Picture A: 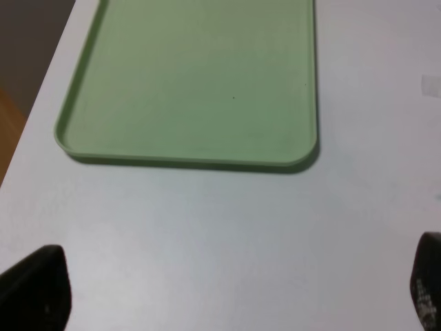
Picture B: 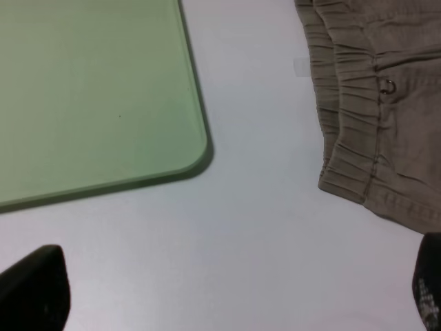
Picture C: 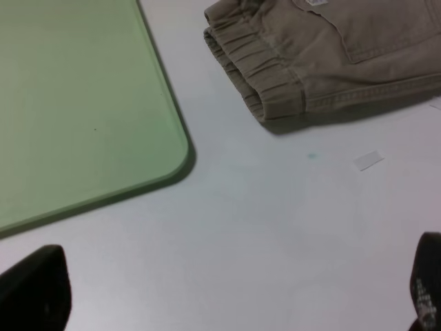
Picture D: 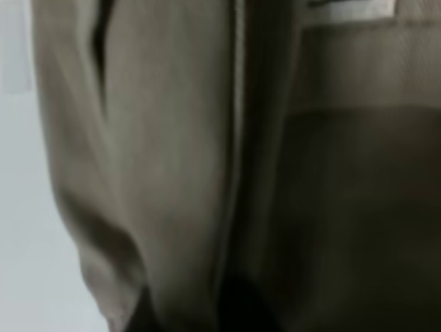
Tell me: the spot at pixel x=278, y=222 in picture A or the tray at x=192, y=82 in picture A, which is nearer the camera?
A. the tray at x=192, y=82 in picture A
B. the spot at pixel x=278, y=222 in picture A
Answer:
B
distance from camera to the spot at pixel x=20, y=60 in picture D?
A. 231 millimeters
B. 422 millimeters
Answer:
A
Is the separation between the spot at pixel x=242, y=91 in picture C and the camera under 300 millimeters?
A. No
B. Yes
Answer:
A
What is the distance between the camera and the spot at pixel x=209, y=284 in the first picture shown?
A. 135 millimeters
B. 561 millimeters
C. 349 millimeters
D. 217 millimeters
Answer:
C
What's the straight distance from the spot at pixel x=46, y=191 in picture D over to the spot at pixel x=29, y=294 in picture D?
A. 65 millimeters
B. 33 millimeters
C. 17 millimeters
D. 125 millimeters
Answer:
B
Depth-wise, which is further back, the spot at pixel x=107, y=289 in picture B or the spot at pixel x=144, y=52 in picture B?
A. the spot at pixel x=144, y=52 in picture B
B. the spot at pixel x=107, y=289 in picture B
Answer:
A
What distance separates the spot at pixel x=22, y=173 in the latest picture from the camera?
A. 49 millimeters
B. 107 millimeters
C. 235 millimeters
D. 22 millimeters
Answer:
C
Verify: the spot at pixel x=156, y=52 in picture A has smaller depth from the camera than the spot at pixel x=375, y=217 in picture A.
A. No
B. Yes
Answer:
A
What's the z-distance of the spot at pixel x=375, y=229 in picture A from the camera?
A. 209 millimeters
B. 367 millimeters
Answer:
B
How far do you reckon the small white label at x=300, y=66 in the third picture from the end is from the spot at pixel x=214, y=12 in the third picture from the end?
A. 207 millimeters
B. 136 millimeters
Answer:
B
